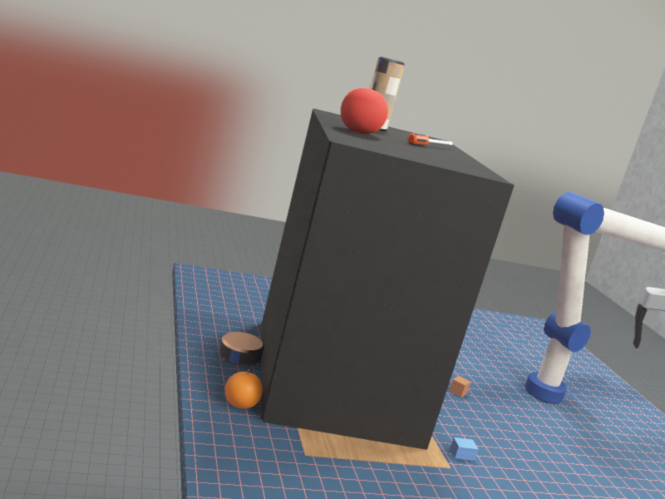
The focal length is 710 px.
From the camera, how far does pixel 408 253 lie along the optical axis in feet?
3.69

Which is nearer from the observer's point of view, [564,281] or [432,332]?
[432,332]

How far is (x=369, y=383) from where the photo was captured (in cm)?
119.1

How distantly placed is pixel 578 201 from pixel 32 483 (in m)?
1.89

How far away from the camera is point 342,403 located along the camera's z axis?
1199 mm

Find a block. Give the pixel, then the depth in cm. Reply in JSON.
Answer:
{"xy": [460, 386], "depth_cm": 147.8}

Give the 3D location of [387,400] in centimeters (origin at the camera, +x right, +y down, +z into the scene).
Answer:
(9.4, 25.7, 120.5)

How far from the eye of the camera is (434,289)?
1148 millimetres

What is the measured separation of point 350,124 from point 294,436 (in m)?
0.54

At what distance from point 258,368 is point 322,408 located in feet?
0.74

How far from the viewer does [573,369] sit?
5.874ft

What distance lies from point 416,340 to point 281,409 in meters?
0.26

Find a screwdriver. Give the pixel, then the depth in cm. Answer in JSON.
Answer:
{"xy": [424, 140], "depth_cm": 128.2}

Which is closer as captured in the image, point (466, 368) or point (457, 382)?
point (457, 382)

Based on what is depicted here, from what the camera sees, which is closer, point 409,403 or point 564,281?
point 409,403

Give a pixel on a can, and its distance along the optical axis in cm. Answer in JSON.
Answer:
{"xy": [241, 348], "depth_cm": 136.1}

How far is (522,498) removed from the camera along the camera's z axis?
117.4 cm

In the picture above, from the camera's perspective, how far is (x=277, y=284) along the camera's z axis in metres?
1.41

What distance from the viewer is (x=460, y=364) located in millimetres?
1641

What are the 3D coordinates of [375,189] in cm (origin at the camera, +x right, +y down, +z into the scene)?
(6.6, -9.3, 108.8)
